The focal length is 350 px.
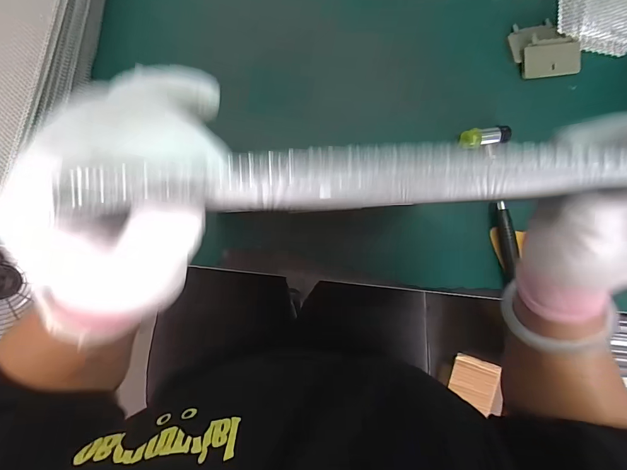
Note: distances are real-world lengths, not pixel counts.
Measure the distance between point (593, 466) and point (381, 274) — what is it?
26.0 centimetres

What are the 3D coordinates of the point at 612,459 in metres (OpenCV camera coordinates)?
(0.221, 0.166, 0.261)

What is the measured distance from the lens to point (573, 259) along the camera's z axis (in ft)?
0.62

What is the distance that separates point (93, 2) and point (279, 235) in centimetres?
35.0

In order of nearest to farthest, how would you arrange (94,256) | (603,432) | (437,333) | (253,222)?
(94,256) → (603,432) → (253,222) → (437,333)

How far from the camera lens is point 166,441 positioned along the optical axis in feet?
0.74

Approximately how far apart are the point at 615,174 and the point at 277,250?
34.8 cm

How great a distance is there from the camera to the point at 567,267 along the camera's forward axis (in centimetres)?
19.7

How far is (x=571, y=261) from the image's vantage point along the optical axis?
0.629ft

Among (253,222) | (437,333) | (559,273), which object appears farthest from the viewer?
(437,333)

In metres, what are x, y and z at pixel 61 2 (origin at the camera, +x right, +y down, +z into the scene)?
(-0.260, -0.240, 0.364)

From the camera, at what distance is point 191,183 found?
0.443 feet

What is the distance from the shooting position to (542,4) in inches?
20.21

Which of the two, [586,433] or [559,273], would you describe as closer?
[559,273]

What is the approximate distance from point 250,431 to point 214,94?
211 mm

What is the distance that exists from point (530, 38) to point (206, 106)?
526mm

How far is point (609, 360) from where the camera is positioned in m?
0.29

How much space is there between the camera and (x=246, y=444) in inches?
8.94

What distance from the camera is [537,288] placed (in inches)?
9.37

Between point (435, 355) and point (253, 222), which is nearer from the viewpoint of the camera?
point (253, 222)

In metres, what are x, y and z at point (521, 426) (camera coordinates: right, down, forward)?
(0.176, 0.162, 0.298)

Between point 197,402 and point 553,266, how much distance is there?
0.26 m

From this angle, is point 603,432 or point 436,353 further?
point 436,353
